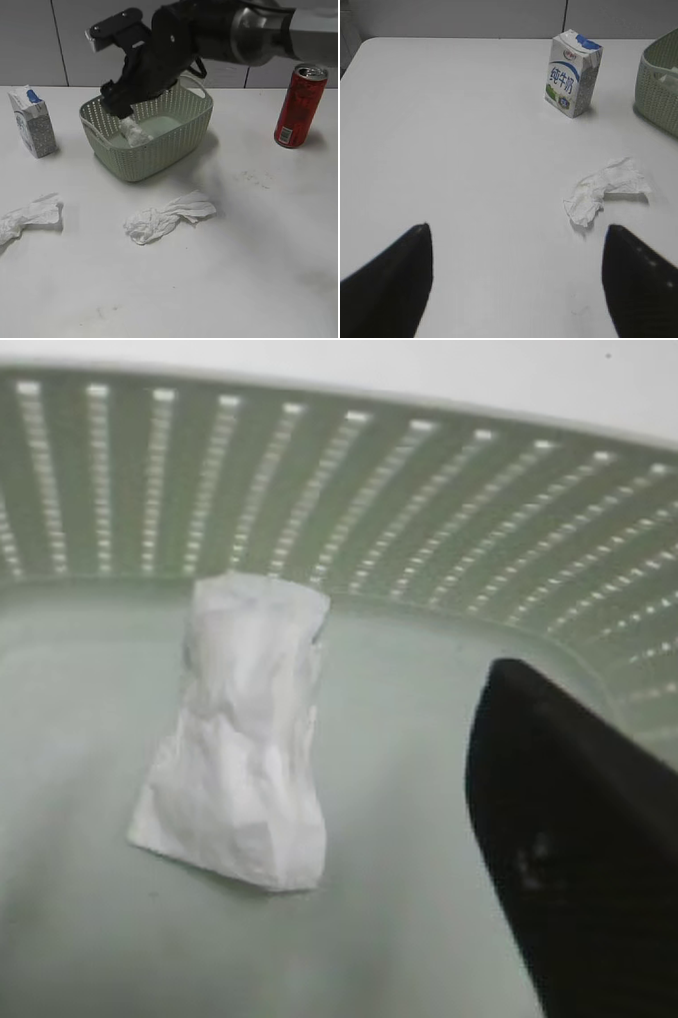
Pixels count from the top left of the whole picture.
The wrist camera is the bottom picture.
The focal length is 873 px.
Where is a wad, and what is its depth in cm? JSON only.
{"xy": [219, 695], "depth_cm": 19.5}
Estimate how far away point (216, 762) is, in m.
0.192
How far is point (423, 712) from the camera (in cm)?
22.3
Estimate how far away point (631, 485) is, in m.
0.160
